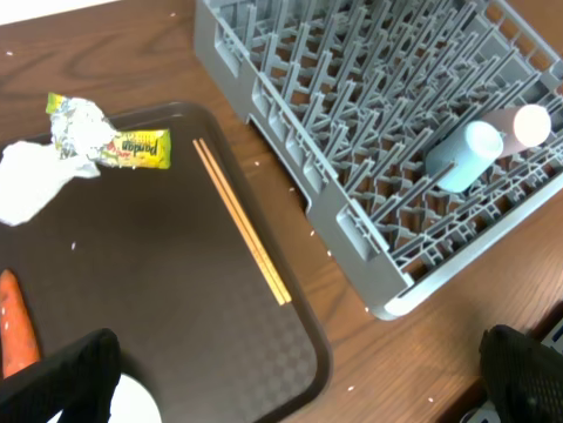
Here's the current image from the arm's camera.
Operator: What is the two-direction offset between the gripper axis and the carrot at column 21, row 356 (inches)?
Robot: 10.0 in left and 7.7 in down
Operator: How much approach distance remains between the fingertips and the carrot at column 21, row 356 (inches)?
Robot: about 7.0 in
